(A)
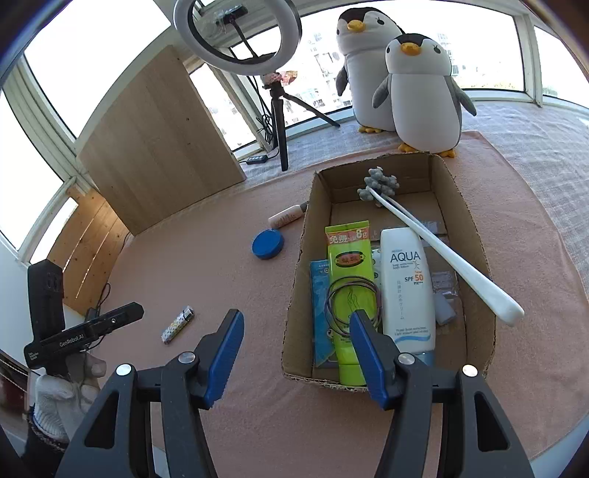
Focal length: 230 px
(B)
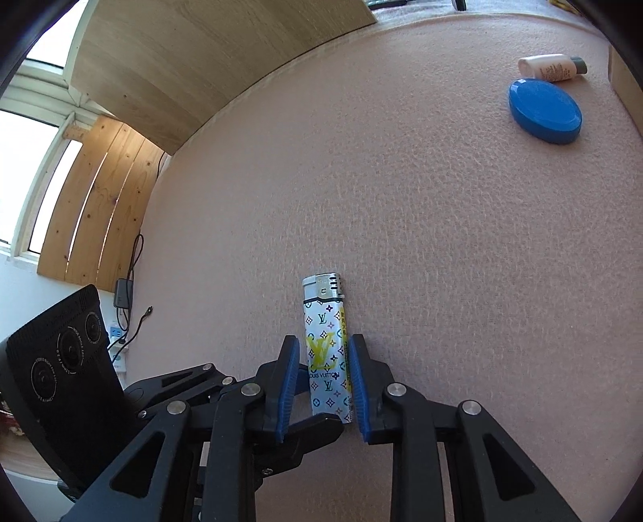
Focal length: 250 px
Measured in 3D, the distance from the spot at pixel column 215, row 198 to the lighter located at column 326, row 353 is 22.5 cm.
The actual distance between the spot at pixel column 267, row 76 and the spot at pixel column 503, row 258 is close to 39.9 cm.
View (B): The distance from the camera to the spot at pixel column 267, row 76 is 28.4 cm.
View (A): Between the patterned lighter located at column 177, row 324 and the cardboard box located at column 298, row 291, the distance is 23.9 cm.
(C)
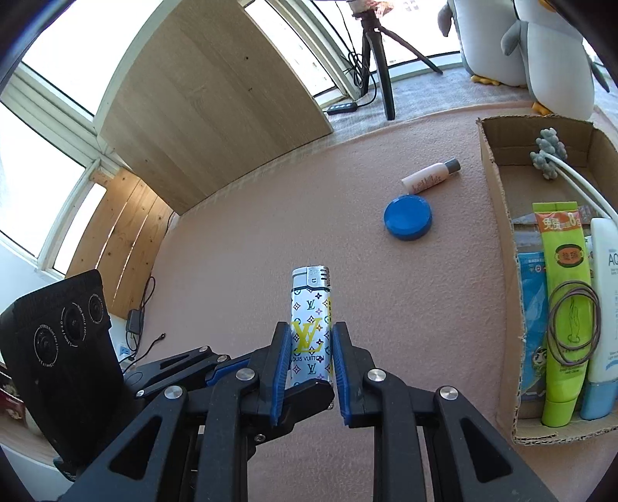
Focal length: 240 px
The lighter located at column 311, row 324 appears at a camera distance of 12.2 cm.
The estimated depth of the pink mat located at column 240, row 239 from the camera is 39.2 cm.
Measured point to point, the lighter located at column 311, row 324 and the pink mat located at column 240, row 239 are 30.6 cm apart.
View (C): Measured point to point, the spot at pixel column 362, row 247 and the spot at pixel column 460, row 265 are 10.4 cm apart.
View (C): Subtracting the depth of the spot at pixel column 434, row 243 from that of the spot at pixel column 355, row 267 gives 4.1 cm.
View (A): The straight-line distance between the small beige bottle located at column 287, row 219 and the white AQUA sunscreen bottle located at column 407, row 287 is 22.2 cm.
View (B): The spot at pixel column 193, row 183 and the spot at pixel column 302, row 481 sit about 38.7 cm from each other.
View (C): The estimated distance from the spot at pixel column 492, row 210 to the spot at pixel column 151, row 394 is 30.7 cm.
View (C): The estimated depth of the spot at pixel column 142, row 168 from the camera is 52.0 cm.
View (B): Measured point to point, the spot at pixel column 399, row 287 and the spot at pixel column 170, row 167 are 59.5 cm apart.
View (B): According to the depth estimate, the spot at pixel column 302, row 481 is 12.4 cm from the camera.
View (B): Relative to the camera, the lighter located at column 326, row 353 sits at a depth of 12.1 cm.
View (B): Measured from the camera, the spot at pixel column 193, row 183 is 32.0 cm away.
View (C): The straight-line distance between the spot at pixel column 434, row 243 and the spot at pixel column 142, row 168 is 73.1 cm.
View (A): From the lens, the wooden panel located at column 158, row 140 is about 45.2 cm away.
